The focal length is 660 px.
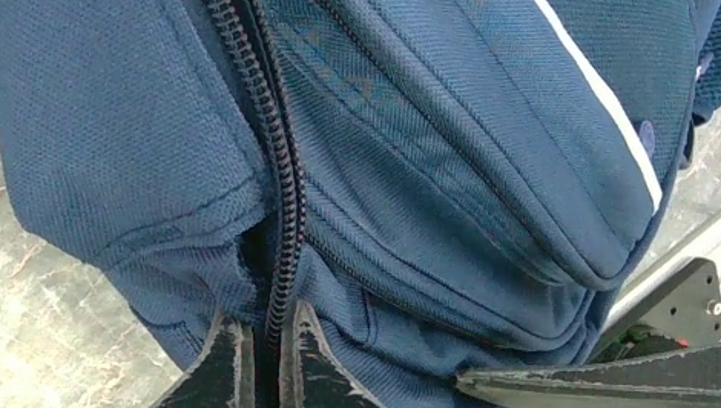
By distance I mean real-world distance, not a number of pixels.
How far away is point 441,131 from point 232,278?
0.07m

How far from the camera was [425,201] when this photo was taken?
176mm

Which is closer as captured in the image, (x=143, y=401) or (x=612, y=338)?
(x=143, y=401)

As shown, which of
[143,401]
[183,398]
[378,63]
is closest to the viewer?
[183,398]

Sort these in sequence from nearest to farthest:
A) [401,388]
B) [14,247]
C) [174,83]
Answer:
[174,83]
[401,388]
[14,247]

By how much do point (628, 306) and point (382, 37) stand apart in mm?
364

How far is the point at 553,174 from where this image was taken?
0.19 meters

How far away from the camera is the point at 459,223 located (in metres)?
0.18

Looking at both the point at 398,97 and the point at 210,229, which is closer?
the point at 210,229

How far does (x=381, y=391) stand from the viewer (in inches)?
7.13

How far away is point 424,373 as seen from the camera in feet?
0.63

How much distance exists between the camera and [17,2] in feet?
0.41

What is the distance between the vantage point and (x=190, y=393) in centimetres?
8.7

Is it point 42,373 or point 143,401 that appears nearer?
point 42,373

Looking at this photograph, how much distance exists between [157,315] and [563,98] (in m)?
0.12

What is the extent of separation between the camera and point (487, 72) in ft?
0.57

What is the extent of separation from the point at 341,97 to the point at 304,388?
0.08 m

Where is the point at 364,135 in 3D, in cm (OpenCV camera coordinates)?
(0.0, -1.6, 16.3)

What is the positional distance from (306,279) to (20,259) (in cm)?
14.9

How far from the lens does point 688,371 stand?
179 mm

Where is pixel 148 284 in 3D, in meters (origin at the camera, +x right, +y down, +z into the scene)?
(-0.049, 0.019, 0.147)

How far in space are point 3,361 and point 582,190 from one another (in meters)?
0.22

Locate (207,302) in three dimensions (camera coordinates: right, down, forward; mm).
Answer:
(-33, 21, 140)
